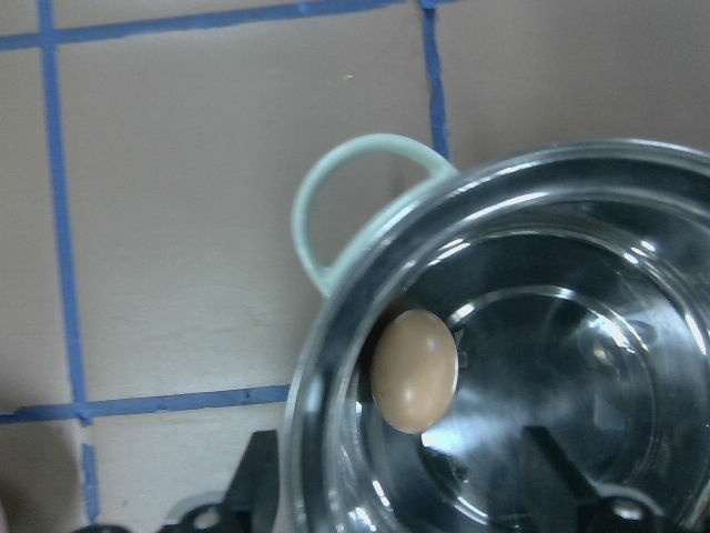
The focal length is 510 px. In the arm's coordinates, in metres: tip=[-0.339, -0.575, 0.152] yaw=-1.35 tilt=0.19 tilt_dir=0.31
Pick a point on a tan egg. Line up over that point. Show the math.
Tan egg: at (415, 360)
Going straight down, the gripper lands at: (389, 403)
Gap right in the image ≈ 0.013 m
Gap up in the image ≈ 0.020 m
Image right, in the arm's axes = (cos(yaw), sin(yaw)) = (cos(-1.35), sin(-1.35)) = (0.219, -0.976)
Image up, in the arm's axes = (-sin(yaw), cos(yaw)) = (0.976, 0.219)
Move = gap right × image right + gap up × image up = 0.013 × (0.219, -0.976) + 0.020 × (0.976, 0.219) = (0.022, -0.008) m
Goal = tip + move = (-0.339, -0.575) + (0.022, -0.008) = (-0.317, -0.583) m
Length of the move = √(0.022² + (-0.008)²) = 0.023 m
Lined up before moving (within 0.02 m)? 0.023 ≥ 0.02, so no
